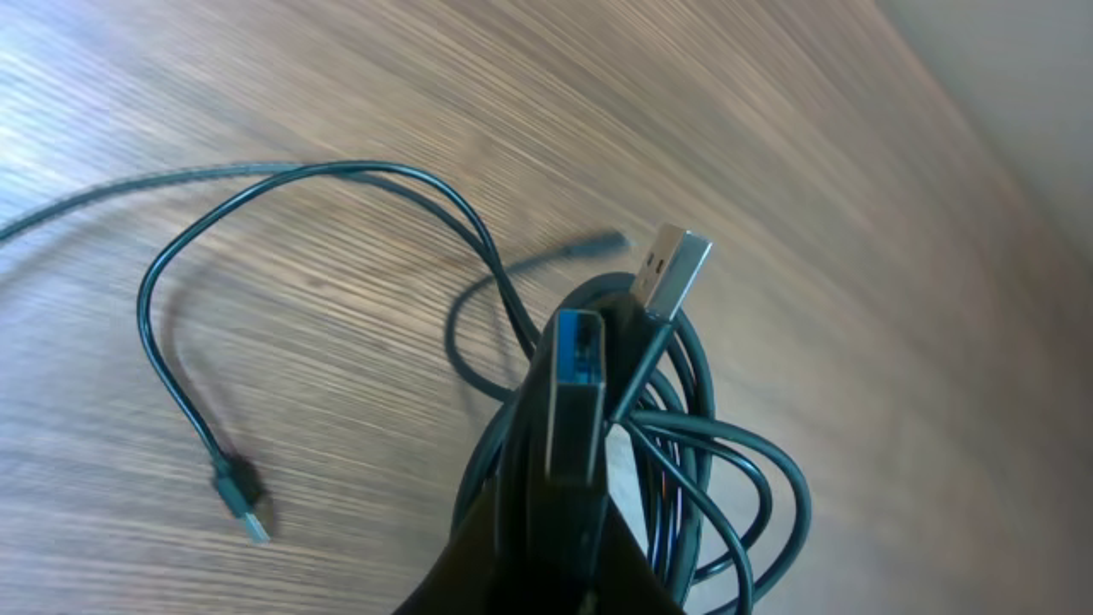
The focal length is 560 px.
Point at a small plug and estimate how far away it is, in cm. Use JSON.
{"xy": [236, 480], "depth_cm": 19.2}
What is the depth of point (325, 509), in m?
0.206
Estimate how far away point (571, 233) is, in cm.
27.0
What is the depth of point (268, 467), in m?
0.198
